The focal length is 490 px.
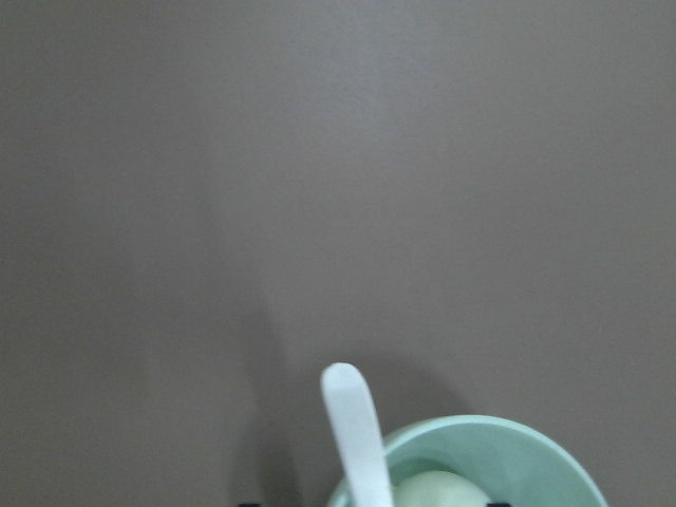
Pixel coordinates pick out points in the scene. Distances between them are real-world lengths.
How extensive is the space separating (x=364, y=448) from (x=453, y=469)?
1.93 inches

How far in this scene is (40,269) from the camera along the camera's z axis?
0.226m

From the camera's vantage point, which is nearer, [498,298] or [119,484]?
[119,484]

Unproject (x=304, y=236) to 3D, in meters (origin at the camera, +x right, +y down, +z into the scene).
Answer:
(-0.018, -0.011, 0.255)

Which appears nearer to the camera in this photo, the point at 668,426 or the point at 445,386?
the point at 445,386

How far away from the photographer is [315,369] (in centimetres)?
24.5

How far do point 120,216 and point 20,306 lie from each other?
0.195 feet

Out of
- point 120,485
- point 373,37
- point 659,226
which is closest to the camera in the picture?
point 120,485

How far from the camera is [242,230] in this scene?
0.815 ft

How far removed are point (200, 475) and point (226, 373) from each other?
0.155ft

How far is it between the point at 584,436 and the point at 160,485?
0.223 metres

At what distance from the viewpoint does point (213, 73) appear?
0.258 metres

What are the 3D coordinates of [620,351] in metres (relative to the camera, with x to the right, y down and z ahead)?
(0.163, 0.055, 0.284)

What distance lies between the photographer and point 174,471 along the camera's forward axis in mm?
225

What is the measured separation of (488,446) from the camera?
22.8 cm

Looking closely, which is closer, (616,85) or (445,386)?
(445,386)

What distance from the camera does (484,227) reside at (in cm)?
27.7

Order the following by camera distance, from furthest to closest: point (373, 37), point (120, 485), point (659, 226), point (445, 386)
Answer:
point (659, 226), point (373, 37), point (445, 386), point (120, 485)

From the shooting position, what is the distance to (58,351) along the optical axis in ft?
0.730

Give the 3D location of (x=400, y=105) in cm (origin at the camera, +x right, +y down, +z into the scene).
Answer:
(3.5, -8.6, 27.8)

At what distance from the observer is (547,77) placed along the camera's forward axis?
0.990ft

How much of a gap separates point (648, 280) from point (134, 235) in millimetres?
292
